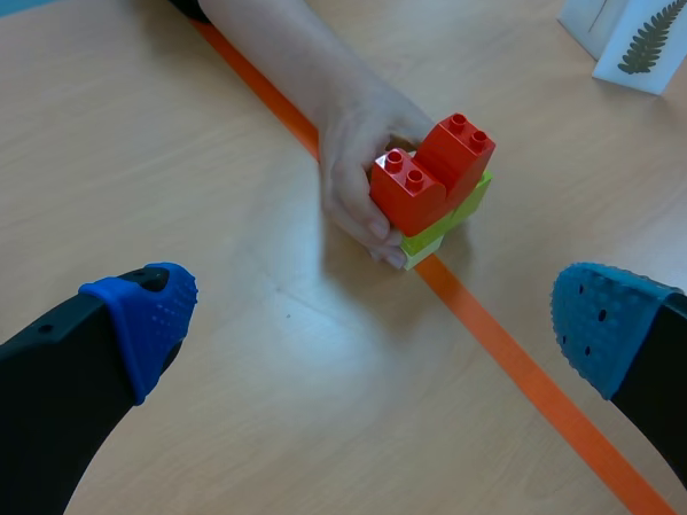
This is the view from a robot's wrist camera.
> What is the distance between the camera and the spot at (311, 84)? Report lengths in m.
0.339 m
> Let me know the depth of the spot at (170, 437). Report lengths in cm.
25.6 cm
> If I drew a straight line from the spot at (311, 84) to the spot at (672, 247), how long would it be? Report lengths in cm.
29.1 cm
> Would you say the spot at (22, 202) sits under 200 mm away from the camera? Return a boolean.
False
